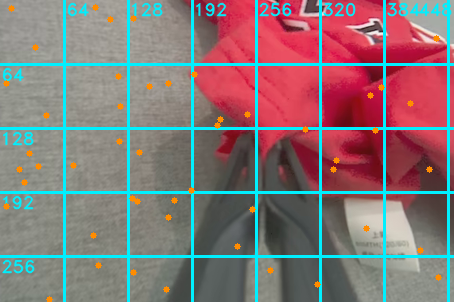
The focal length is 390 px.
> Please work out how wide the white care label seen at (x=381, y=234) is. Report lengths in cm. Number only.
2.5
